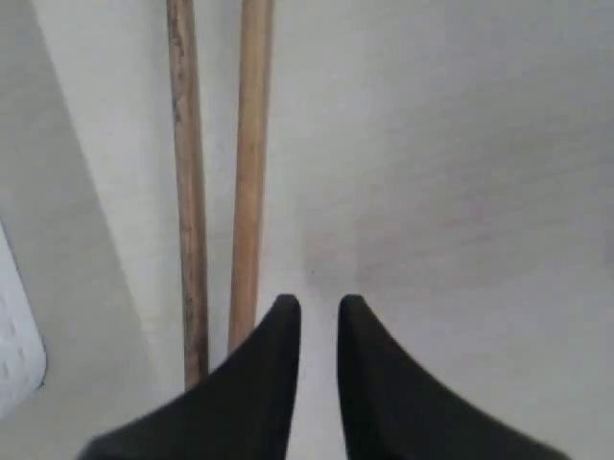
Taking depth into account, the spot at x=59, y=377 and the chopsticks near x=251, y=172 are 99 mm apart.
The chopsticks near x=251, y=172 appears at a camera distance of 142 mm.
Looking through the camera, the spot at x=196, y=162 is about 145 mm away.
Measured from the camera, the spot at x=59, y=377 sits behind the spot at x=486, y=206 by 25 mm.
